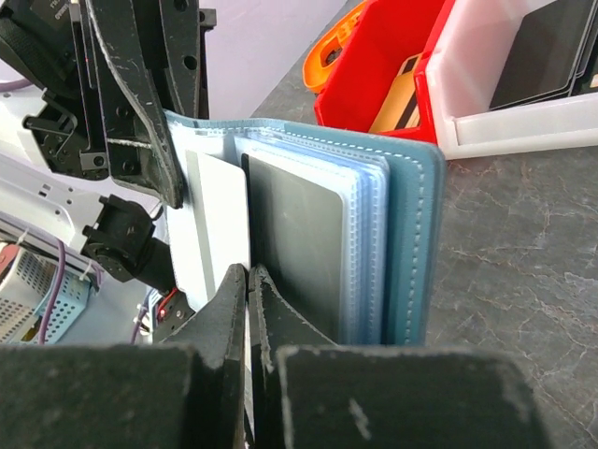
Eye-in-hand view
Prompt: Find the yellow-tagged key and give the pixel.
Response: Not in this picture

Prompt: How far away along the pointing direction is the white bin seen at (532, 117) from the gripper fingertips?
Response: 0.126m

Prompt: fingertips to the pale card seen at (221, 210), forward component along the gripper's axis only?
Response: 0.016m

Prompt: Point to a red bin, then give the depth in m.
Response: (363, 76), 0.409m

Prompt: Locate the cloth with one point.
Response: Not in view

